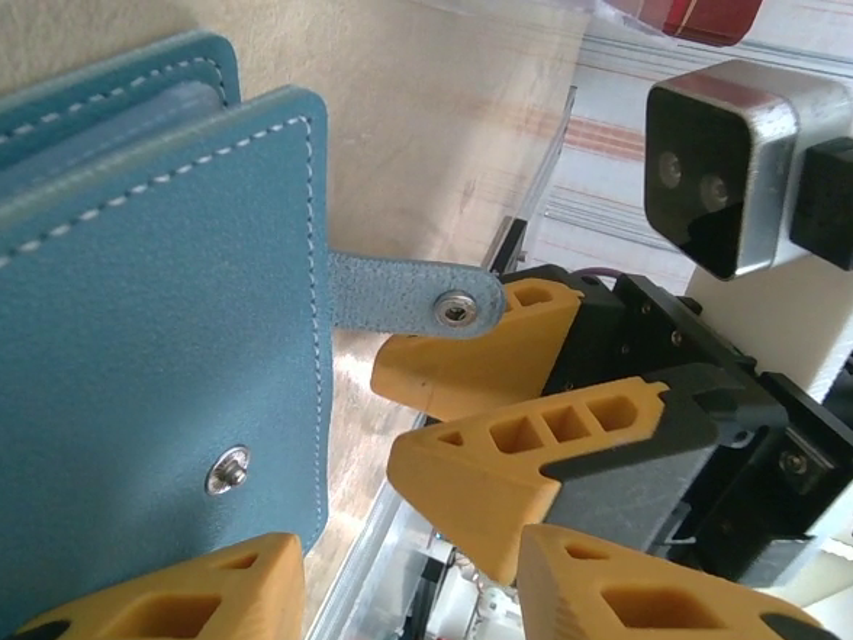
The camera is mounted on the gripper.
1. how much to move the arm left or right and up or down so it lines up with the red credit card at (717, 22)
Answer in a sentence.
The end effector points straight at the red credit card at (717, 22) after shifting 3.4 inches right and 3.3 inches up.
